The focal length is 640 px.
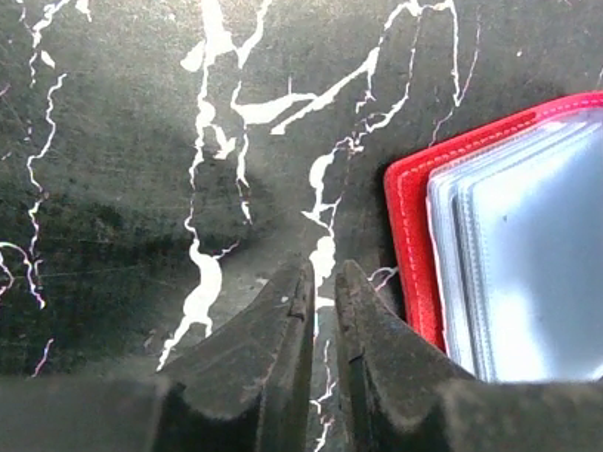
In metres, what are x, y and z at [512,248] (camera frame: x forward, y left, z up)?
(0.184, -0.061, -0.007)

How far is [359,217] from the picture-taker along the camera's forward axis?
182mm

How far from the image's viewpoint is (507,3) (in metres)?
0.18

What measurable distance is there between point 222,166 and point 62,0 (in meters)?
0.05

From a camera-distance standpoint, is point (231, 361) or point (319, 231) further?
point (319, 231)

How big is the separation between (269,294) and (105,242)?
5.5cm

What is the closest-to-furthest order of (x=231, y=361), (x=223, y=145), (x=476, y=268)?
(x=231, y=361) → (x=223, y=145) → (x=476, y=268)

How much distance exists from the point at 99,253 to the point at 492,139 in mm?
115

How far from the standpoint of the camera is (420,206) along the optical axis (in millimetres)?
182

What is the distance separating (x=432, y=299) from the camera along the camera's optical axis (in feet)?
0.63

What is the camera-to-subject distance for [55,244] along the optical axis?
149 millimetres

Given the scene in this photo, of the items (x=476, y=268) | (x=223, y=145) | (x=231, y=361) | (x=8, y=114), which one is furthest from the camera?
(x=476, y=268)

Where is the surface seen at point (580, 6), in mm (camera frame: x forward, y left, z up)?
(194, -88, 69)

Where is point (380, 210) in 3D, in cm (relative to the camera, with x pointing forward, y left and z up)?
(18.5, -2.3, 0.5)

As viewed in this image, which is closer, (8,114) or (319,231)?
(8,114)

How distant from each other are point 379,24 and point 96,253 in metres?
0.09

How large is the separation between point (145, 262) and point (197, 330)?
0.02 metres

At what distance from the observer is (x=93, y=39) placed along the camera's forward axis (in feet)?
0.46

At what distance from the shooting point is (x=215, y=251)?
16.6 centimetres

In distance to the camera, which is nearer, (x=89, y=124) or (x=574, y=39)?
(x=89, y=124)

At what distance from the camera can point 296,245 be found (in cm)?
17.6

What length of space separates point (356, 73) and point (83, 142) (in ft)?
0.23

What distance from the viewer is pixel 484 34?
18.2 cm
